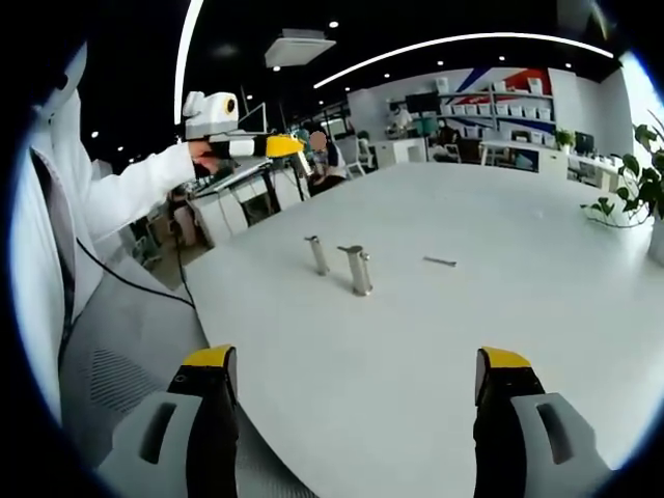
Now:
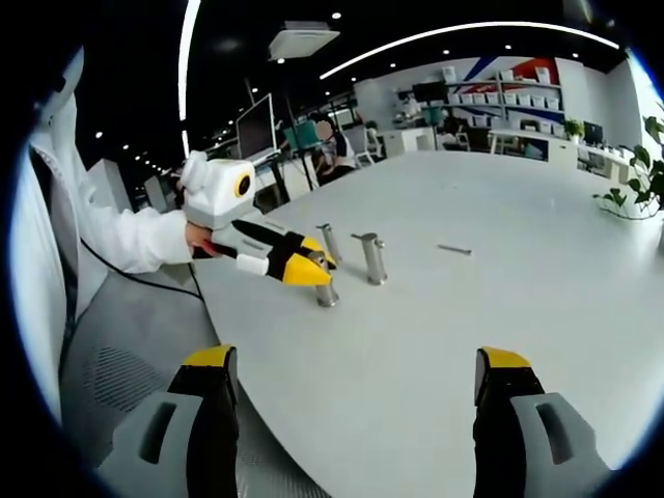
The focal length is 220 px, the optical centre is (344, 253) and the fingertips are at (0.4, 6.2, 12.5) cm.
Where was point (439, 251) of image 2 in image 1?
[425, 263]
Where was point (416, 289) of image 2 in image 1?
[401, 300]
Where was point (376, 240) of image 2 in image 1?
[361, 252]
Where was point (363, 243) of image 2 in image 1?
[349, 255]
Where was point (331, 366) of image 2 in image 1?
[320, 372]
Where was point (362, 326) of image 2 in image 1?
[349, 334]
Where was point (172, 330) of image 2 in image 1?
[164, 334]
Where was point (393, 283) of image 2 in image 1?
[379, 294]
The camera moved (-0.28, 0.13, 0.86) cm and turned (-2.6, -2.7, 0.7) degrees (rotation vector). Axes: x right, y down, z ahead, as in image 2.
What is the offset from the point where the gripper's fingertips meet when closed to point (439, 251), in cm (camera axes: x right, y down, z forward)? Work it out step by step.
In image 1: (425, 263)
Lens distortion: small
With the camera's turn undone = (425, 263) rotated by (2.6, 2.7, -0.7) degrees = (437, 252)
Parallax in x = 437 − 439 = -2 px, too small to triangulate
Depth ≈ 29.7 cm
Right of the camera ≈ 13.7 cm
Down from the camera ≈ -0.3 cm
From the fingertips = (right, down, depth) − fingertips = (13.7, -0.3, 29.7) − (0.4, 6.2, 12.5) = (13.3, -6.5, 17.2) cm
Between the fingers? no
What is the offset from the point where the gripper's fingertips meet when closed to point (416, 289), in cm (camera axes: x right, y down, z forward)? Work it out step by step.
In image 1: (401, 300)
Lens distortion: small
With the camera's turn undone = (401, 300) rotated by (2.6, 2.7, -0.7) degrees = (412, 289)
Parallax in x = 412 − 416 = -4 px, too small to triangulate
Depth ≈ 24.7 cm
Right of the camera ≈ 8.4 cm
Down from the camera ≈ 4.3 cm
From the fingertips = (right, down, depth) − fingertips = (8.4, 4.3, 24.7) − (0.4, 6.2, 12.5) = (8.0, -1.9, 12.2) cm
Between the fingers? no
